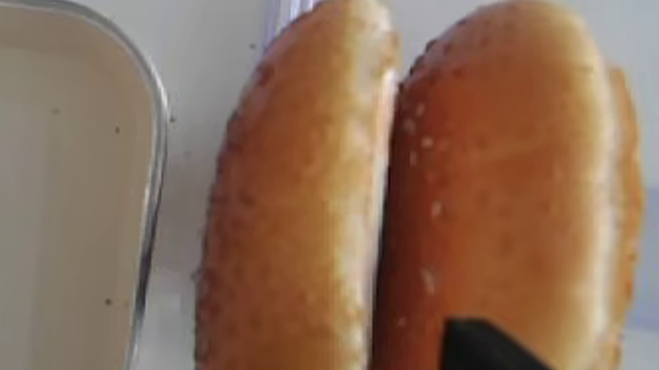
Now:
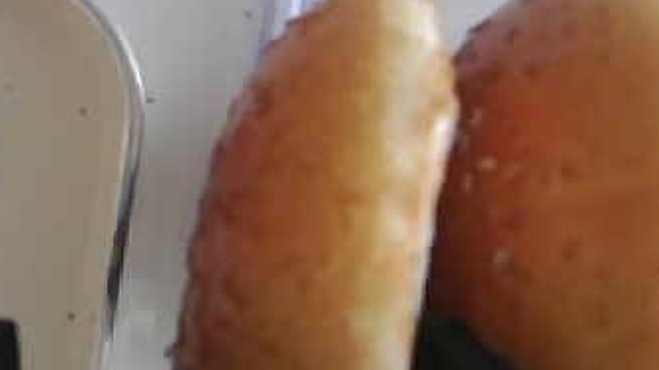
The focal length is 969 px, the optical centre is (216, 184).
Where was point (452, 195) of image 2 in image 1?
[402, 166]
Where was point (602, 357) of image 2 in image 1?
[506, 275]
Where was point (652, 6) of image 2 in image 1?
[546, 22]
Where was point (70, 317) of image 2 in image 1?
[108, 302]
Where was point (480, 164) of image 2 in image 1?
[422, 142]
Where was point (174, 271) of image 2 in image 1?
[194, 262]
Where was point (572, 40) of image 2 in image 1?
[487, 49]
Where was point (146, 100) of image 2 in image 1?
[170, 118]
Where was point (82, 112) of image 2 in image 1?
[116, 130]
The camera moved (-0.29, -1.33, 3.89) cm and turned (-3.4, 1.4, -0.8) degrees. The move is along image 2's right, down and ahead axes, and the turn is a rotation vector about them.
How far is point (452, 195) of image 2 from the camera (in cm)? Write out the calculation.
Match in image 1: (402, 166)
Lens distortion: small
With the camera's turn undone = (402, 166) rotated by (3.4, -1.4, 0.8) degrees = (379, 111)
Parallax in y = 111 - 195 = -84 px
Pixels from centre = 111 - 184 = -73 px
Depth = (focal length · move down - pixels from centre · move ahead) / parallax = (969 · (-1.33) - (-73) · 3.89) / (-84) = (-1288.77 - (-283.97)) / (-84) = -1004.8 / (-84) = 12.0 cm
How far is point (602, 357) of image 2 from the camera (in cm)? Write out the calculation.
Match in image 1: (506, 275)
Lens distortion: small
With the camera's turn undone = (506, 275) rotated by (3.4, -1.4, 0.8) degrees = (478, 221)
Parallax in y = 221 - 357 = -136 px
Pixels from centre = 221 - 184 = 37 px
Depth = (focal length · move down - pixels from centre · move ahead) / parallax = (969 · (-1.33) - 37 · 3.89) / (-136) = (-1288.77 - 143.93) / (-136) = -1432.7 / (-136) = 10.5 cm
